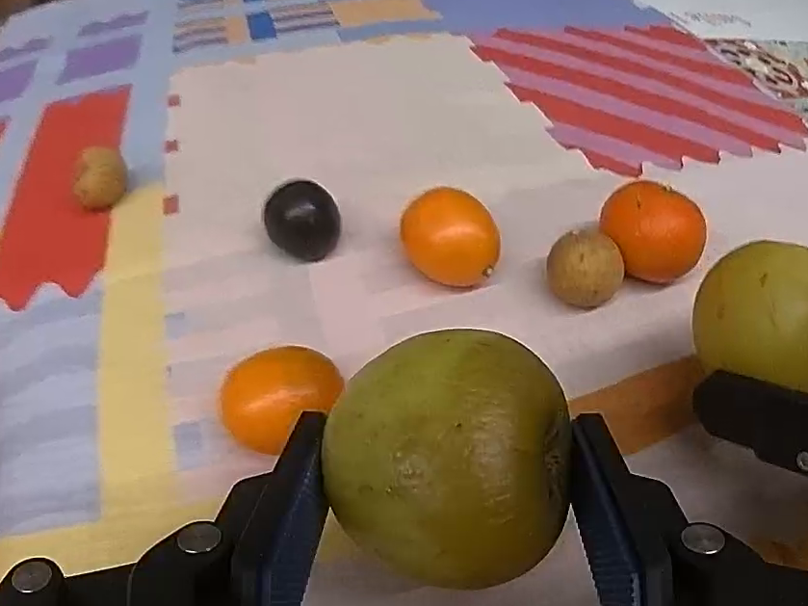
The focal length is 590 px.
**Which is horizontally closer to the image's left edge, the small orange fruit at (266, 393) or the greenish fruit at (448, 440)?**
the small orange fruit

**True or false: from the camera, it is false that the greenish fruit at (448, 440) is right of the small orange fruit at (266, 393)?**
false

**If depth keying removed only the more distant of the small orange fruit at (266, 393) and the greenish fruit at (448, 440), would the greenish fruit at (448, 440) disappear from the picture?**
no

